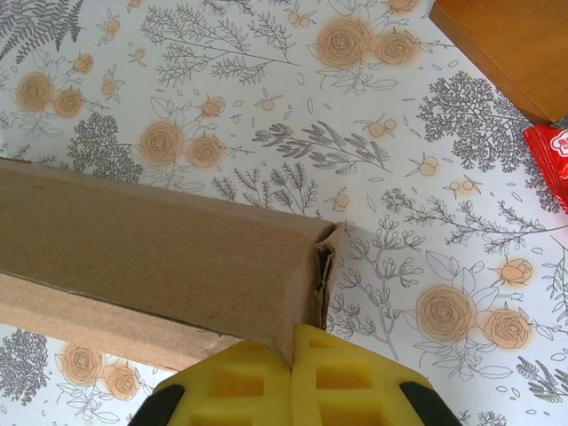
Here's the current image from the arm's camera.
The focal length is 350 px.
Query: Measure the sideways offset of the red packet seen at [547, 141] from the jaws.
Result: 17.4 centimetres to the right.
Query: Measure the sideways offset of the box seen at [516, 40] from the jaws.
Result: 15.9 centimetres to the right.
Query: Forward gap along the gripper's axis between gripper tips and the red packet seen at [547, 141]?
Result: 15.6 centimetres.
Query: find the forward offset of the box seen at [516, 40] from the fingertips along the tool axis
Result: 19.4 centimetres.
